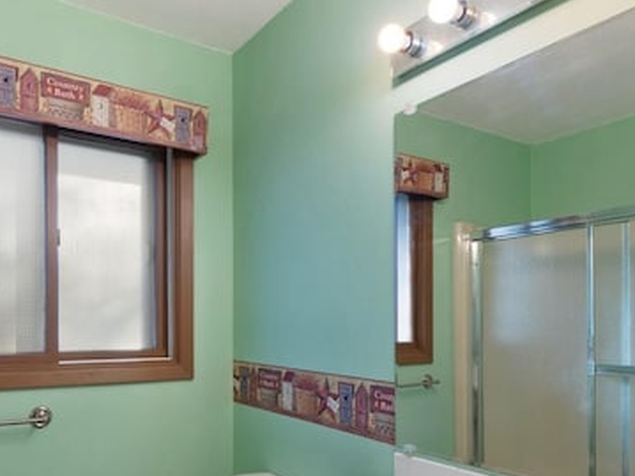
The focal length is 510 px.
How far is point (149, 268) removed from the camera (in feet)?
6.42

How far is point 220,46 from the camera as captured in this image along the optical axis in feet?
6.92

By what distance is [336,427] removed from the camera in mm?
1510

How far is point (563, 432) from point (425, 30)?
3.20 ft

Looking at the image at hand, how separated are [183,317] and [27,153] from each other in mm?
799

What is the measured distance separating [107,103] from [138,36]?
351 mm

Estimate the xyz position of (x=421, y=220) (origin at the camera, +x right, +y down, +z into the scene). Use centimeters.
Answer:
(26, -4, 136)

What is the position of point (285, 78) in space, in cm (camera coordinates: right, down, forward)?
(-12, -55, 185)

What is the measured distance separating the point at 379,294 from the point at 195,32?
1268mm

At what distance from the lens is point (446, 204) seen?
133cm

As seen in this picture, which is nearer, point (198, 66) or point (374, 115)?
point (374, 115)

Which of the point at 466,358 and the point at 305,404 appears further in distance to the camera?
the point at 305,404

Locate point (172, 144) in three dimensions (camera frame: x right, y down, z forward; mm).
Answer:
(-535, -336, 1859)

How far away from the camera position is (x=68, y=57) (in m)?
1.76

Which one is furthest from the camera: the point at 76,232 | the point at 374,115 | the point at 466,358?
the point at 76,232

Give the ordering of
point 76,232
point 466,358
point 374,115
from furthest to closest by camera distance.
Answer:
point 76,232 → point 374,115 → point 466,358

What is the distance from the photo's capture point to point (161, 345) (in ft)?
6.32

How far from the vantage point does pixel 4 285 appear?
63.5 inches

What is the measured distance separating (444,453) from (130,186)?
1.45m

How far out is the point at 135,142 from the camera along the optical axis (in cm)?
188

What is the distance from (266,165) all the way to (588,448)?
1.33 meters

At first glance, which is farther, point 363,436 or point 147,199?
point 147,199

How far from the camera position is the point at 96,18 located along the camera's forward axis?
1834 mm
